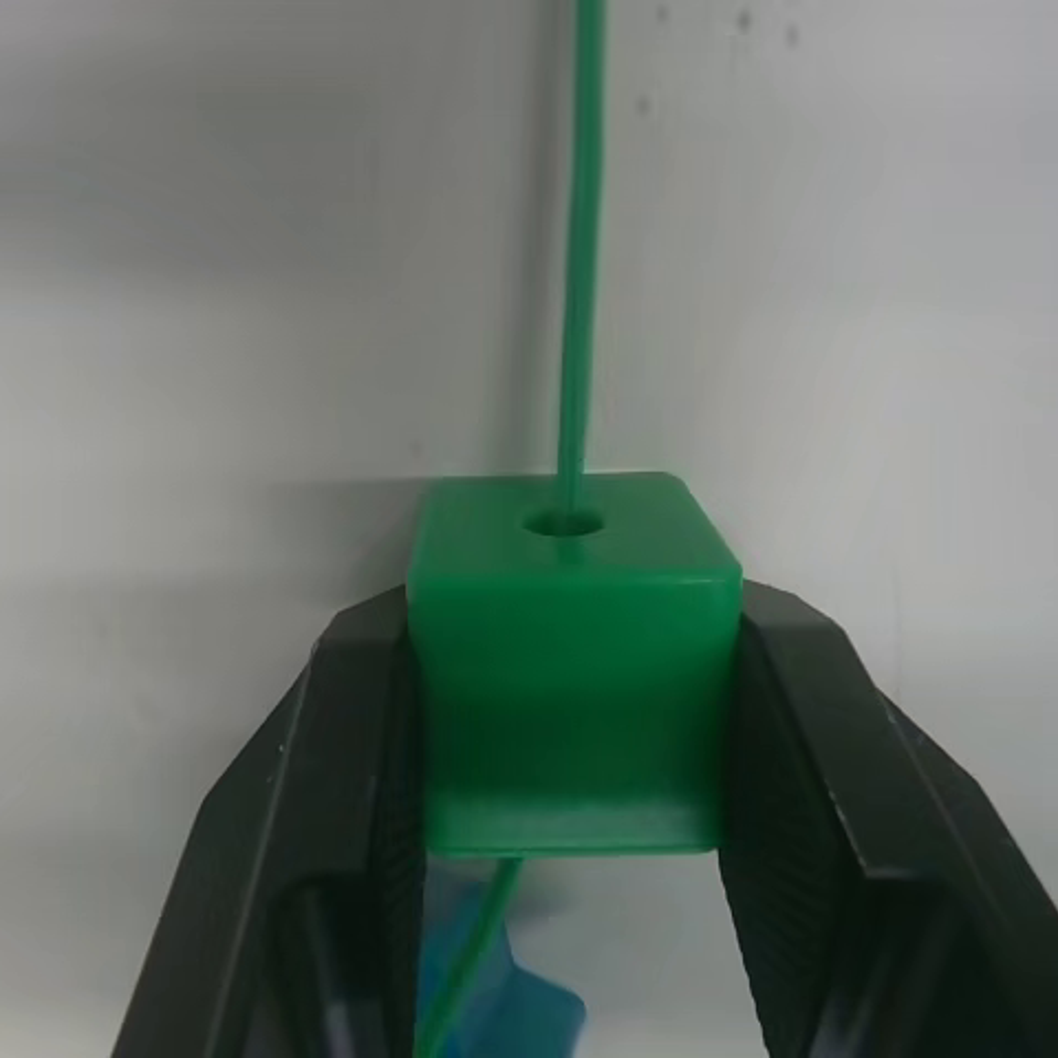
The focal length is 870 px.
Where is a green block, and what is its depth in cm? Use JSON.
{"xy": [574, 655], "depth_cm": 7.5}
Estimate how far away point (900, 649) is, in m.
0.099
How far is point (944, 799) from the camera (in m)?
0.062
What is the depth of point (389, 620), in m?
0.079
